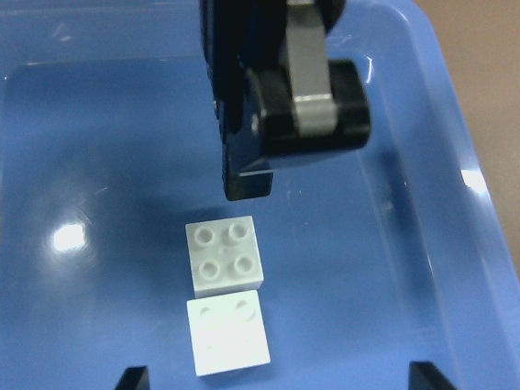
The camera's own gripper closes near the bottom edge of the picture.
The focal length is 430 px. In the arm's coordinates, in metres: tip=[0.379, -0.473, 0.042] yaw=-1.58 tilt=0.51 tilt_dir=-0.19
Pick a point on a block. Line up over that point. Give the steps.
Block: at (227, 332)
Spot straight below the gripper: (262, 378)
Offset right in the picture ≈ -0.017 m
Offset up in the picture ≈ 0.018 m
Picture right, in the arm's axes = (cos(yaw), sin(yaw)) = (cos(-1.58), sin(-1.58)) = (-0.009, -1.000)
Picture up, in the arm's axes = (-sin(yaw), cos(yaw)) = (1.000, -0.009)
Move = offset right × picture right + offset up × picture up = -0.017 × (-0.009, -1.000) + 0.018 × (1.000, -0.009) = (0.018, 0.017) m
Target = tip + move = (0.379, -0.473) + (0.018, 0.017) = (0.397, -0.456) m
Distance to move = √(0.018² + 0.017²) = 0.025 m
Already lined up (within 0.02 m)? 0.025 ≥ 0.02, so no
